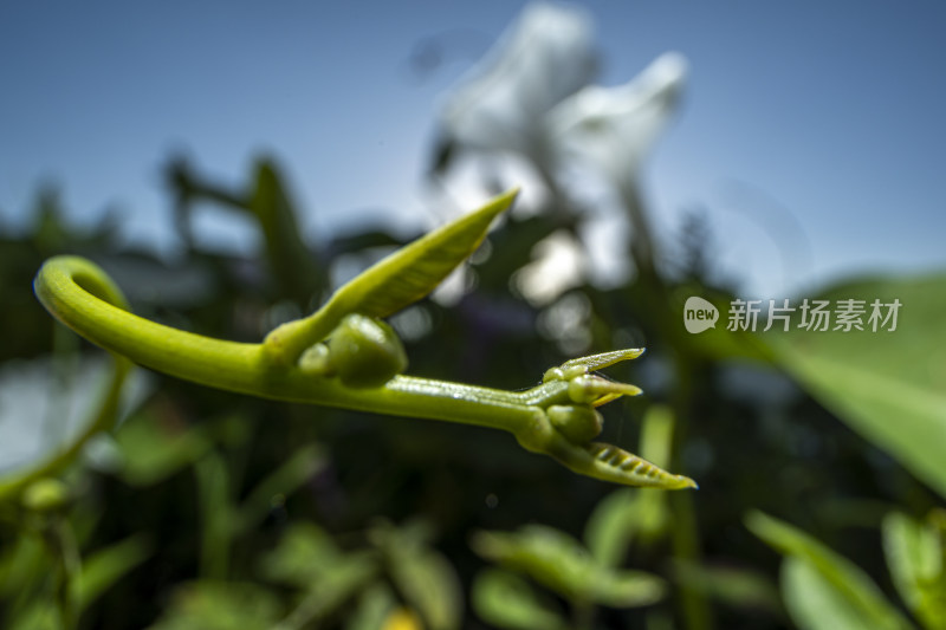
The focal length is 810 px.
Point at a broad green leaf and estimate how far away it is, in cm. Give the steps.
Position in the image: (394, 278)
Endpoints: (276, 349), (517, 190)
Size in the image = sqrt((517 - 276)**2 + (349 - 190)**2) = 289 px
Actual size ~ 2.5 cm
Distance from the camera = focal length * actual size / size in the image = 810 * 2.5 / 289 = 7.0 cm
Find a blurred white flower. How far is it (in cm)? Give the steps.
Position in the image: (619, 119)
Endpoints: (561, 157), (686, 71)
Size in the image = sqrt((686 - 561)**2 + (157 - 71)**2) = 152 px
Actual size ~ 4.8 cm
Distance from the camera = focal length * actual size / size in the image = 810 * 4.8 / 152 = 25.6 cm
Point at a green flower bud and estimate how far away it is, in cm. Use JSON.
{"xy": [365, 352], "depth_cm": 6.6}
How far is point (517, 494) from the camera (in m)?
0.282
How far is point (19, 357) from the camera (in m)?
0.350
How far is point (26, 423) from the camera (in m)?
0.312
